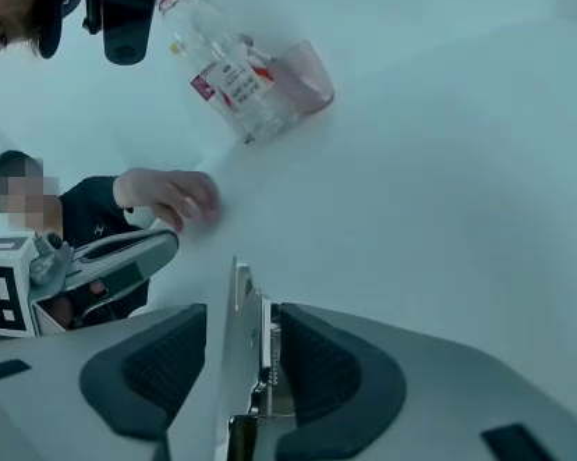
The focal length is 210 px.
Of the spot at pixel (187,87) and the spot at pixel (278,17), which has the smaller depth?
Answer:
the spot at pixel (278,17)
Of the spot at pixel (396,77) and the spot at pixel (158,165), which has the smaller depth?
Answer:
the spot at pixel (396,77)
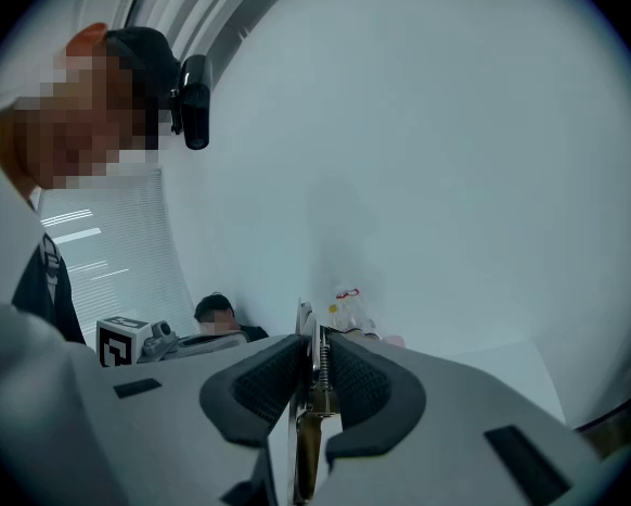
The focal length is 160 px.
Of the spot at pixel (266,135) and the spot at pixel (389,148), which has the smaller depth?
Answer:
the spot at pixel (389,148)
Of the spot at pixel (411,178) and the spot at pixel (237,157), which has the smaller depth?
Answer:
the spot at pixel (411,178)
